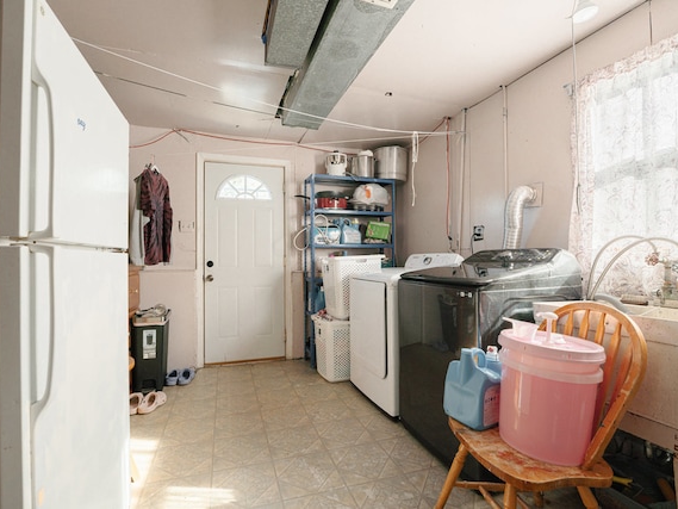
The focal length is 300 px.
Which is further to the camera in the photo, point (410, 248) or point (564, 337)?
point (410, 248)

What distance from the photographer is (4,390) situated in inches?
23.4

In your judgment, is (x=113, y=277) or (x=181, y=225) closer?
(x=113, y=277)

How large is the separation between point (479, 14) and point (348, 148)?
2.11m

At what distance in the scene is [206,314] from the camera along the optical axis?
314cm

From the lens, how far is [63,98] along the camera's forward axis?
0.74 metres

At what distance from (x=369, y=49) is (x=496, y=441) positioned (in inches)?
72.9

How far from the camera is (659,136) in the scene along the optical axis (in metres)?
1.47

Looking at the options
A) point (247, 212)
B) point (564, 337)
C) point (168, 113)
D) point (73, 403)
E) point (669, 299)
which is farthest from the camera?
point (247, 212)

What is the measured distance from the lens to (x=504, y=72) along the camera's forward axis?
6.97ft

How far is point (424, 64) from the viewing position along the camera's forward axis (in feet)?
6.69

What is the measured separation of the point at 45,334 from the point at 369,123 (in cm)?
290

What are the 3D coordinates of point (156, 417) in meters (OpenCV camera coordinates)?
(-1.32, 1.17, 2.14)

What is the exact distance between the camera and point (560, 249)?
1.70 meters

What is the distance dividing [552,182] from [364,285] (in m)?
1.40

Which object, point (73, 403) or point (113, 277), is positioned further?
point (113, 277)

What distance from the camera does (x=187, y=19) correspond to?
5.18ft

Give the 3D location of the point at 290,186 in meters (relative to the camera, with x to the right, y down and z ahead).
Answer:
(-0.56, -0.77, 3.42)

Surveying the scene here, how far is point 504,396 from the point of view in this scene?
3.46ft

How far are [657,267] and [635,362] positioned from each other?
2.74 ft

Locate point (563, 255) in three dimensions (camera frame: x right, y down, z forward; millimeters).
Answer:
(1193, 7, 1680)

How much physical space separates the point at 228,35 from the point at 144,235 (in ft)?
5.54

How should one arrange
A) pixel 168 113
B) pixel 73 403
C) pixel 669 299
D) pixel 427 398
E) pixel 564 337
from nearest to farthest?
1. pixel 73 403
2. pixel 564 337
3. pixel 669 299
4. pixel 427 398
5. pixel 168 113
